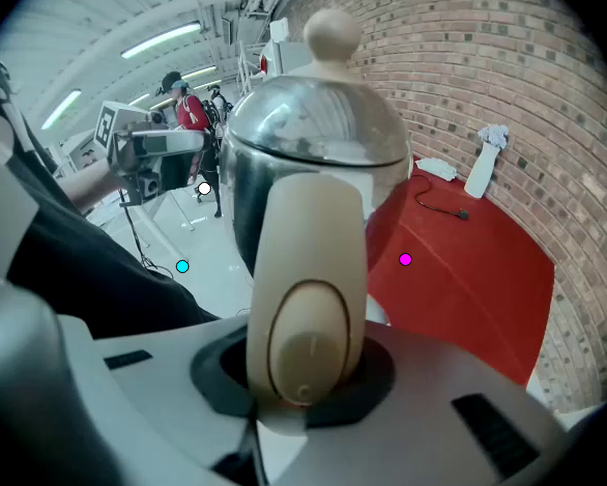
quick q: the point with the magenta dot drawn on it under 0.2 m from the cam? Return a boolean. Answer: false
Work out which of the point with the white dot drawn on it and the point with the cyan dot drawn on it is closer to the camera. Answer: point with the cyan dot drawn on it
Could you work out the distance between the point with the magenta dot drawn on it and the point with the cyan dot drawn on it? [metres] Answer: 1.63
